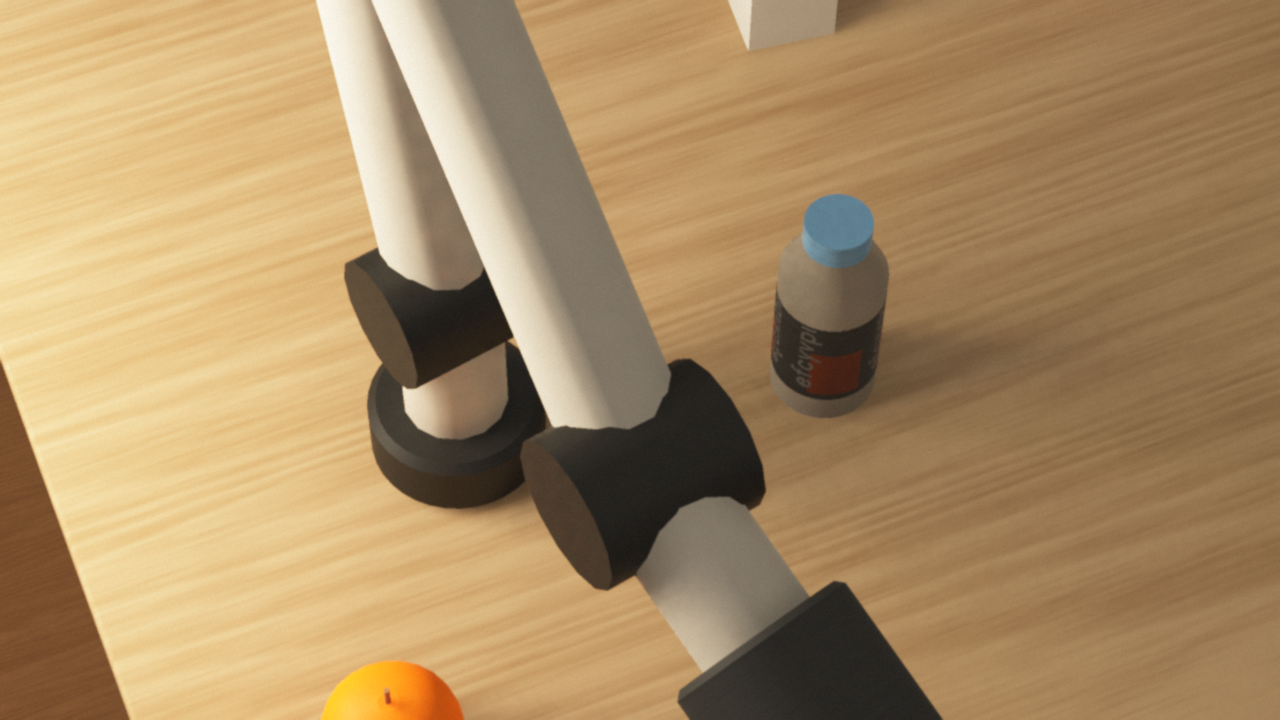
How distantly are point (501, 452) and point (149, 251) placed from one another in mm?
220

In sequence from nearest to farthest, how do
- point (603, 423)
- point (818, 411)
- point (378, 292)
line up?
1. point (603, 423)
2. point (378, 292)
3. point (818, 411)

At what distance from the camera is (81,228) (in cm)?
134.8

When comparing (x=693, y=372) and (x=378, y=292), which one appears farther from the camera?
(x=378, y=292)

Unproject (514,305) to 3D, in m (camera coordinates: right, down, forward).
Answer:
(-0.044, -0.019, 0.990)

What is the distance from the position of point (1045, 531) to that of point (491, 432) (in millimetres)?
249

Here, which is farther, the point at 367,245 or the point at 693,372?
the point at 367,245

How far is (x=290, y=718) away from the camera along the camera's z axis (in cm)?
120.1

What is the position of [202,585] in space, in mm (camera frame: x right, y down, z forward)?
(-191, 98, 1238)

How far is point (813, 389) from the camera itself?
127.2 cm

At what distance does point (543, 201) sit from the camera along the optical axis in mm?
979

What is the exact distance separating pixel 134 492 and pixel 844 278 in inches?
13.01

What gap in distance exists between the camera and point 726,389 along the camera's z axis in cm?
129.9

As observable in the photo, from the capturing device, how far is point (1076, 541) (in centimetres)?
125.4

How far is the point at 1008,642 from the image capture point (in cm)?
122.5

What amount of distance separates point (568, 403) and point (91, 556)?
343mm

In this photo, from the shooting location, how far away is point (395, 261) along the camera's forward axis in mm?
1154

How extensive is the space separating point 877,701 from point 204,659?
366 mm

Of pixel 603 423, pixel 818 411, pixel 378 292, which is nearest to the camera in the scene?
pixel 603 423

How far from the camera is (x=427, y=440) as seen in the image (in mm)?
1240

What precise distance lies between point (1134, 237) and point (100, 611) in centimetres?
51.3

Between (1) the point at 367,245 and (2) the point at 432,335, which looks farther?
(1) the point at 367,245

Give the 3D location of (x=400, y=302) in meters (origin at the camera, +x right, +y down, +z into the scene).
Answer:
(-0.097, -0.023, 1.152)
